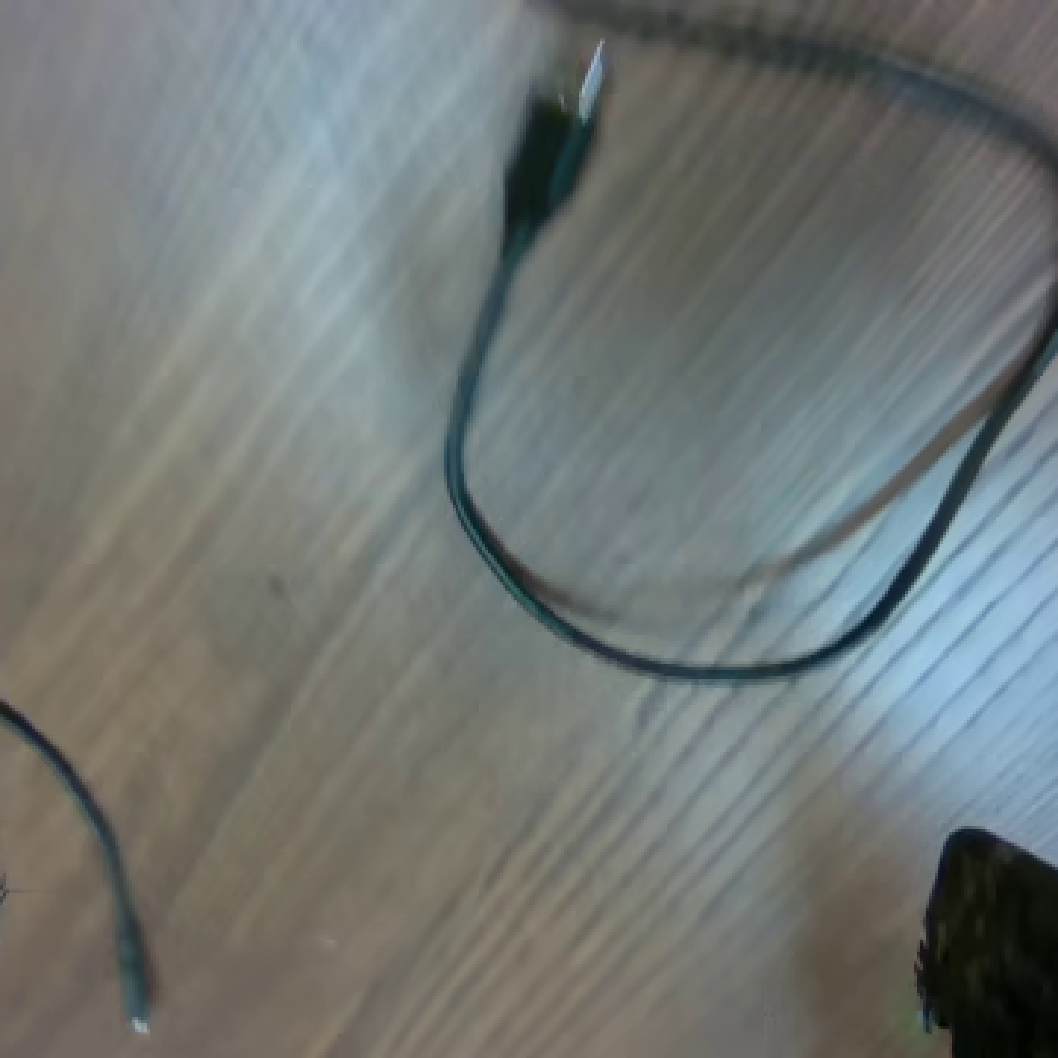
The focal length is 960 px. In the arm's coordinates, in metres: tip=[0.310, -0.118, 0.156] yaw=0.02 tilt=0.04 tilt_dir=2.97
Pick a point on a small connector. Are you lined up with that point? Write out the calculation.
Small connector: at (568, 101)
Where the gripper would land: (502, 396)
Offset right in the image: about 0.014 m
Offset up in the image: about 0.071 m
Image right, in the arm's axes = (cos(yaw), sin(yaw)) = (cos(0.02), sin(0.02)) = (1.000, 0.020)
Image up, in the arm's axes = (-sin(yaw), cos(yaw)) = (-0.020, 1.000)
Move = offset right * image right + offset up * image up = 0.014 * (1.000, 0.020) + 0.071 * (-0.020, 1.000) = (0.013, 0.071) m
New position = tip + move = (0.310, -0.118) + (0.013, 0.071) = (0.323, -0.047) m
Length of the move = sqrt(0.013^2 + 0.071^2) = 0.072 m
Lined up (within 0.02 m)? 0.072 >= 0.02, so no
